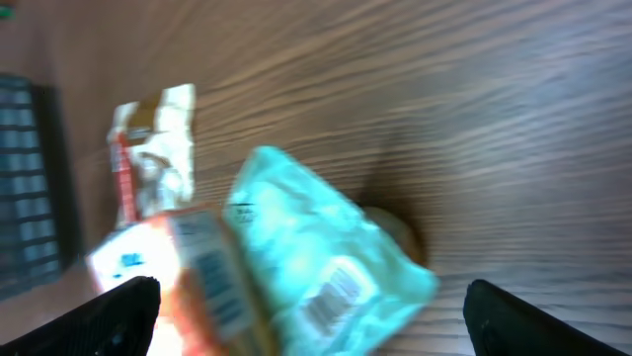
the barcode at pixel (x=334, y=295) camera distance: 0.10m
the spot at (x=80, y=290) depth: 0.60m
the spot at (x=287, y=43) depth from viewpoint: 0.24m
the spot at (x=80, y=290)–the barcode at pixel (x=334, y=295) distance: 0.69m
